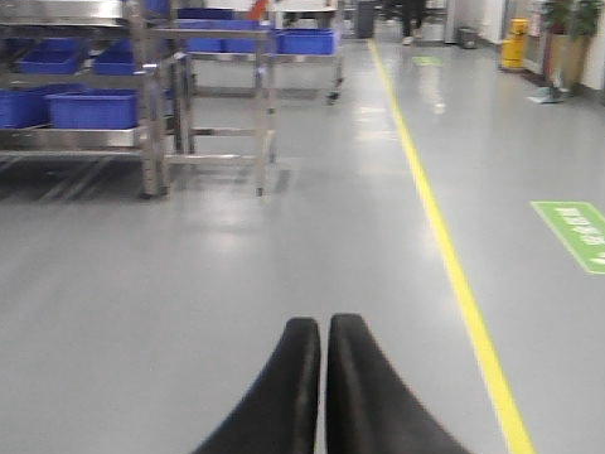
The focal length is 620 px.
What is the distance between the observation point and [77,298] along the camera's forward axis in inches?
82.34

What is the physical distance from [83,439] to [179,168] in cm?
209.3

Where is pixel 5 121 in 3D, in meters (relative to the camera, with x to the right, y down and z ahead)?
(-1.303, -0.465, 2.806)

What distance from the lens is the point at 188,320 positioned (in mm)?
1954

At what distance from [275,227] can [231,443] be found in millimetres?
2558

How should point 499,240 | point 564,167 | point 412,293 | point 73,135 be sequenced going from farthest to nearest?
point 564,167 > point 73,135 > point 499,240 > point 412,293

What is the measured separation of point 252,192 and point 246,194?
0.164 feet

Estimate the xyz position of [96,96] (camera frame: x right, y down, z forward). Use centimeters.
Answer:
(-89.0, -56.6, 273.1)

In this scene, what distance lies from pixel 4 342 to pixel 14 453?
0.50 m

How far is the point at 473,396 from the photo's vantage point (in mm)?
1597

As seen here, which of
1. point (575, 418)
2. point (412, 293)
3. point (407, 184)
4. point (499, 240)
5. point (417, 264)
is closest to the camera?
point (575, 418)

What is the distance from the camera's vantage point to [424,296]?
208.4cm

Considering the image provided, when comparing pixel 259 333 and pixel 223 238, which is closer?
pixel 259 333

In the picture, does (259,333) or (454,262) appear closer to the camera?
(259,333)

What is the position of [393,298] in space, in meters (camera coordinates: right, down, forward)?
(0.304, 0.237, 2.075)

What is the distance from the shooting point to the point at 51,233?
258.7 cm

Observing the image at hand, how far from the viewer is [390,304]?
2029 mm

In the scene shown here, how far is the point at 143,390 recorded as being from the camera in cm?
163.7

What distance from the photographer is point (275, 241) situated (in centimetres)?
250.6

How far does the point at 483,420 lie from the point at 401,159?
222.9 cm

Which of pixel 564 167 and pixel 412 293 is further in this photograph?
pixel 564 167

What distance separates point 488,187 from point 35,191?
2.23 meters

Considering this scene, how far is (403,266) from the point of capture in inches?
90.21
